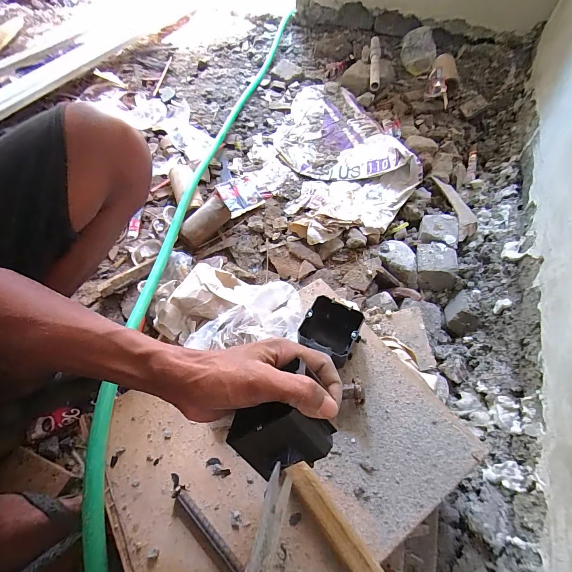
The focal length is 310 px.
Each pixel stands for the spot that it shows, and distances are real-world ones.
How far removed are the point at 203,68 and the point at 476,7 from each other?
97.5 cm

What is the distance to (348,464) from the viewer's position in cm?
33.3

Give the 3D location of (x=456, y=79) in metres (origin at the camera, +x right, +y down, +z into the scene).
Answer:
(0.462, -0.562, 0.847)

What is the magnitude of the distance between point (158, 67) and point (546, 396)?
1339 millimetres

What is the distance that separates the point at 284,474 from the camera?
0.212 metres

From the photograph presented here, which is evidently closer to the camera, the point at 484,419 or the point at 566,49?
the point at 484,419

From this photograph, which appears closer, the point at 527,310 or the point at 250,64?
the point at 527,310

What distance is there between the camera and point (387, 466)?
0.329m

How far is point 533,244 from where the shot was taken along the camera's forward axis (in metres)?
0.526

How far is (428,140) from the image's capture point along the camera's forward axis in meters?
0.786

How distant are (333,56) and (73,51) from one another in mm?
906

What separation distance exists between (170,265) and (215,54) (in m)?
0.911

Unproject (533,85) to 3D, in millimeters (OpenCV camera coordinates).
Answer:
(637, -515, 803)

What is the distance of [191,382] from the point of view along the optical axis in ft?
0.743

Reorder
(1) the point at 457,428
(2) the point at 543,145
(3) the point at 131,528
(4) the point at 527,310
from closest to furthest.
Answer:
(3) the point at 131,528, (1) the point at 457,428, (4) the point at 527,310, (2) the point at 543,145

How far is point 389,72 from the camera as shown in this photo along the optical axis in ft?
3.130

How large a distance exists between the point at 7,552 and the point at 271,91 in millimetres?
1140

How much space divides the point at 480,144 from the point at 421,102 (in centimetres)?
20.2

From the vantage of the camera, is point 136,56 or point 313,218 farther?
point 136,56

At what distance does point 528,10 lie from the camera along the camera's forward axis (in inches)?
43.93

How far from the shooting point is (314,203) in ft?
2.433

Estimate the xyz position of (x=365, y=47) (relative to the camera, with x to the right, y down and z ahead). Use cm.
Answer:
(25.1, -75.1, 98.1)

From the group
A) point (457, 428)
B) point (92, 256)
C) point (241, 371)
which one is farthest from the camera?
point (92, 256)
